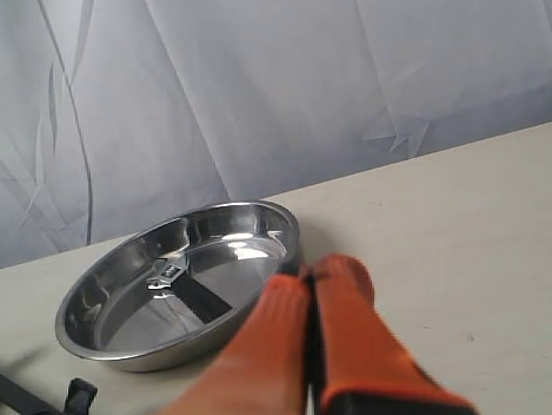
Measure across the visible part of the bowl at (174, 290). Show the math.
Actual size: about 21.8 cm
Edge pixels: (63, 345), (298, 235)
Apparent size = sqrt((298 - 63)^2 + (345 - 235)^2) = 259 px
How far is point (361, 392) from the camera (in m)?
0.07
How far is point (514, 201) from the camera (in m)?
0.54
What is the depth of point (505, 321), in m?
0.41
